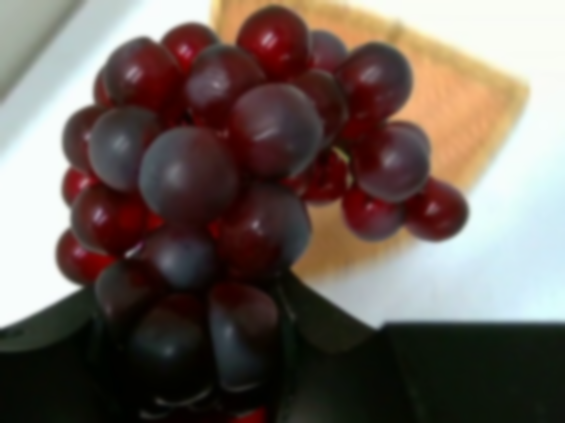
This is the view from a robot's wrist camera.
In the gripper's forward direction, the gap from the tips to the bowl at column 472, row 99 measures 0.16 m.
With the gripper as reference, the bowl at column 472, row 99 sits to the right.
